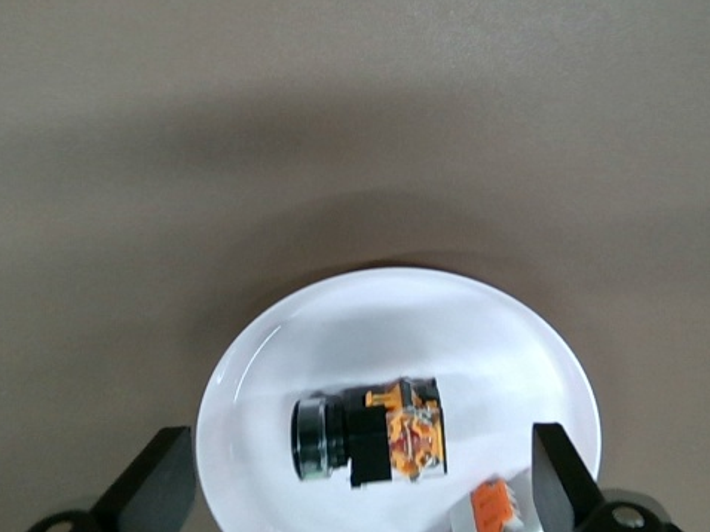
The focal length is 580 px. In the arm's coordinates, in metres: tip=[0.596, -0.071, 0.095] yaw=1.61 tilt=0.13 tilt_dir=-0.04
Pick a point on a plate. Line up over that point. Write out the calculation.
Plate: at (410, 320)
Spot straight below the gripper: (375, 301)
Offset right in the picture: about 0.016 m
Offset up in the picture: about -0.010 m
Picture right, in the arm's axes = (cos(yaw), sin(yaw)) = (cos(1.61), sin(1.61)) = (-0.039, 0.999)
Picture up, in the arm's axes = (-sin(yaw), cos(yaw)) = (-0.999, -0.039)
Move = offset right * picture right + offset up * picture up = 0.016 * (-0.039, 0.999) + (-0.010) * (-0.999, -0.039) = (0.009, 0.016) m
Goal = tip + move = (0.596, -0.071) + (0.009, 0.016) = (0.605, -0.055) m
Distance to move = sqrt(0.009^2 + 0.016^2) = 0.018 m
Lined up before the move (within 0.02 m)? 0.018 < 0.02, so yes
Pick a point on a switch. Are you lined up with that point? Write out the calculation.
Switch: at (367, 434)
Spot straight below the gripper: (375, 301)
Offset right in the picture: about -0.004 m
Offset up in the picture: about -0.050 m
Picture right, in the arm's axes = (cos(yaw), sin(yaw)) = (cos(1.61), sin(1.61)) = (-0.039, 0.999)
Picture up, in the arm's axes = (-sin(yaw), cos(yaw)) = (-0.999, -0.039)
Move = offset right * picture right + offset up * picture up = -0.004 * (-0.039, 0.999) + (-0.050) * (-0.999, -0.039) = (0.050, -0.002) m
Goal = tip + move = (0.596, -0.071) + (0.050, -0.002) = (0.646, -0.073) m
Distance to move = sqrt(0.050^2 + (-0.002)^2) = 0.050 m
Lined up (within 0.02 m)? 0.050 >= 0.02, so no
